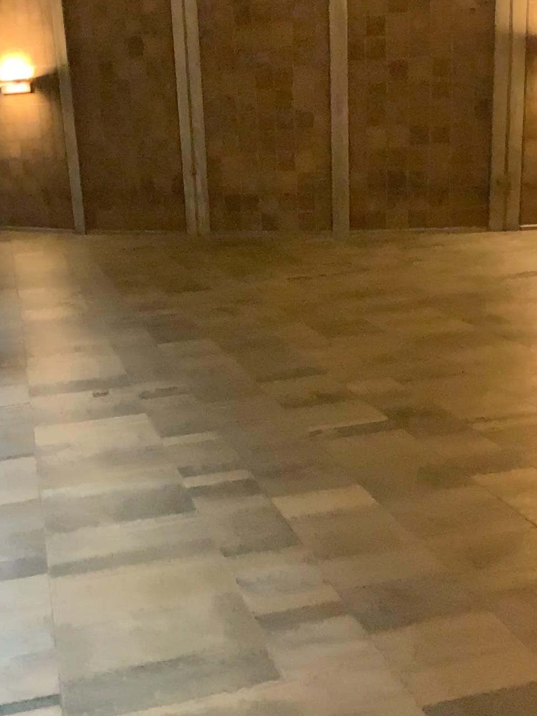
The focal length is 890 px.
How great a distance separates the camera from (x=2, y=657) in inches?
103

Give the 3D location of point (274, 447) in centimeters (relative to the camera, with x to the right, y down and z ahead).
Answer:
(3, 42, 418)

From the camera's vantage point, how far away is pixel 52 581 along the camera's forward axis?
3032mm

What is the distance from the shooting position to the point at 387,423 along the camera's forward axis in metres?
4.43

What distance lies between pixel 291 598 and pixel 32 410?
2.43m

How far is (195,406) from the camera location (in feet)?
15.7

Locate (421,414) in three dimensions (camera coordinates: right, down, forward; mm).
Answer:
(773, 287, 4524)

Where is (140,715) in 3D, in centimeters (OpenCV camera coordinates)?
(-34, 94, 233)

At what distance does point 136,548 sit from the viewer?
10.7 ft

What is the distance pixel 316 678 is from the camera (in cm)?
246

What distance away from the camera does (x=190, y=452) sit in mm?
4172

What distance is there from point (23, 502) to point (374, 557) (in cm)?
150

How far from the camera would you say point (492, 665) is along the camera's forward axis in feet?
8.19

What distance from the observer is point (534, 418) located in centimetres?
440

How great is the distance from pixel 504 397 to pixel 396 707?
104 inches
